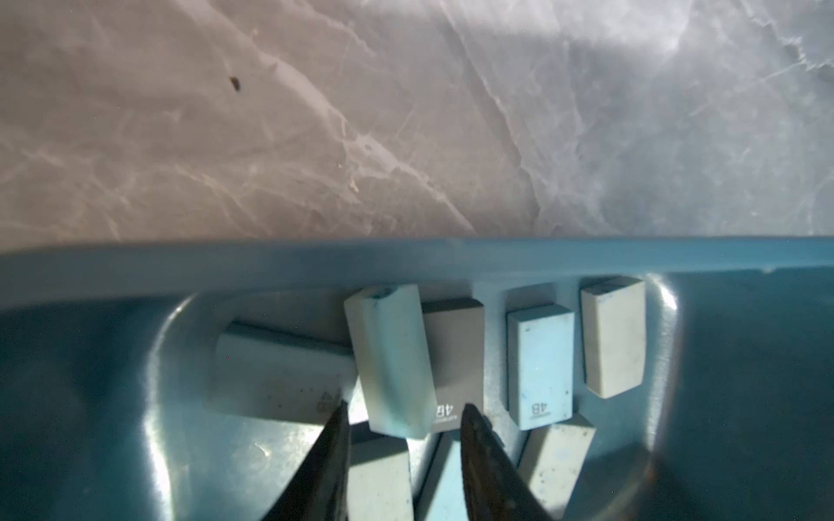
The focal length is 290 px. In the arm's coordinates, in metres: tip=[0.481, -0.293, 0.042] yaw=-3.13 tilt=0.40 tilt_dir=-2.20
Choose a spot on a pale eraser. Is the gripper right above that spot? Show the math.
Pale eraser: pixel (388, 352)
Spot straight below the gripper: (407, 417)
Gap right in the image ≈ -0.006 m
Gap up in the image ≈ 0.022 m
Image right, in the arm's axes = (cos(yaw), sin(yaw)) = (cos(-3.13), sin(-3.13)) = (-1.000, -0.012)
Image up, in the arm's axes = (-sin(yaw), cos(yaw)) = (0.012, -1.000)
Move = gap right × image right + gap up × image up = -0.006 × (-1.000, -0.012) + 0.022 × (0.012, -1.000) = (0.006, -0.022) m
Goal = tip + move = (0.481, -0.293) + (0.006, -0.022) = (0.487, -0.315) m
Length of the move = √(0.006² + (-0.022)²) = 0.023 m
Lined up (within 0.02 m)? 0.023 ≥ 0.02, so no
